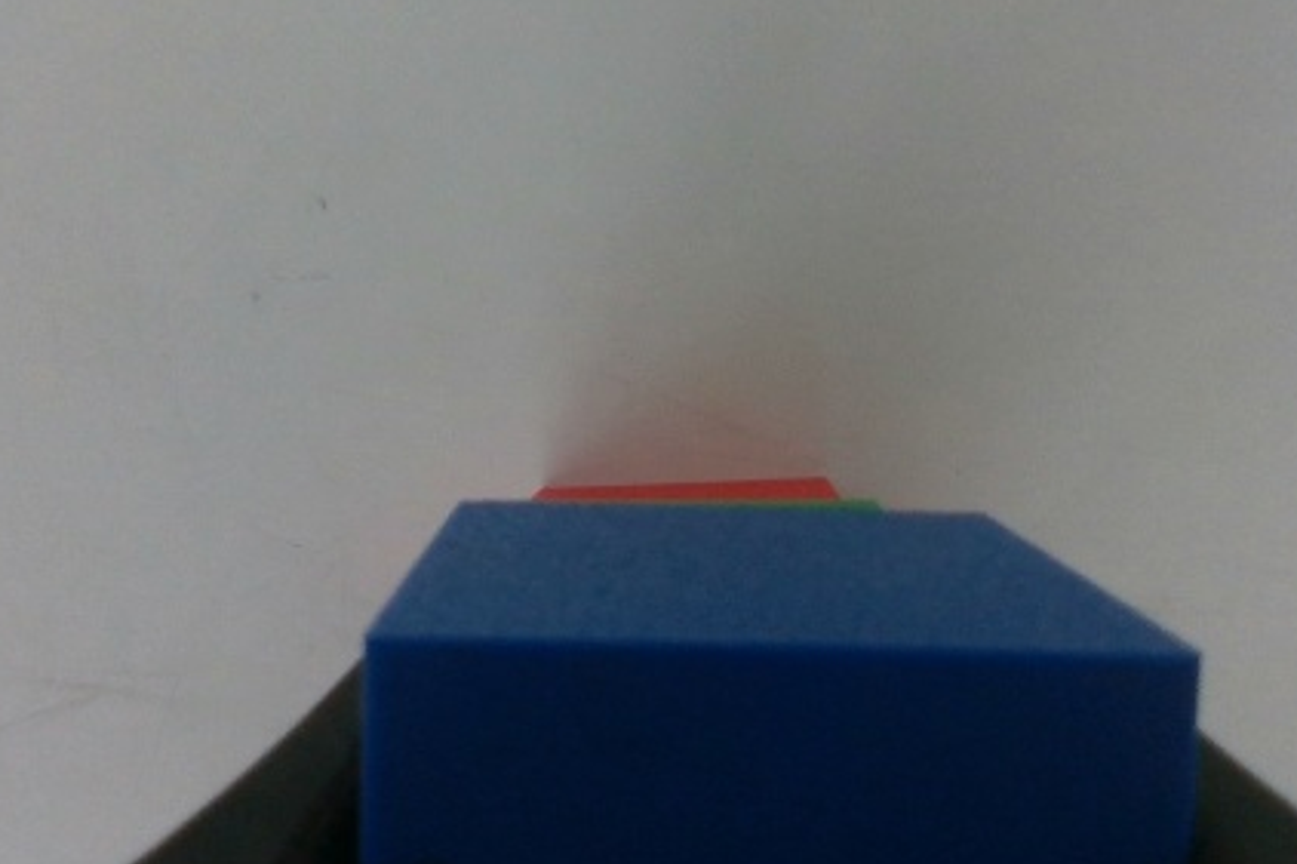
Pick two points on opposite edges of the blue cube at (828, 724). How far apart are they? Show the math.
Physical span: about 5.4 cm
Endpoints: (364, 724), (1194, 724)
Span in pixels = 1194 - 364 = 830 px
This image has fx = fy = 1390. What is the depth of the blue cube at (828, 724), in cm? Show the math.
Depth = focal length * physical span / span in pixels = 1390 * 5.4 / 830 = 9.0 cm
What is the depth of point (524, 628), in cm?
9.2
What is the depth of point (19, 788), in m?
0.238
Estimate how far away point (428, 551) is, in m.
0.117
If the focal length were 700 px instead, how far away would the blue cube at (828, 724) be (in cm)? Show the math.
Depth = focal length * physical span / span in pixels = 700 * 5.4 / 830 = 4.6 cm
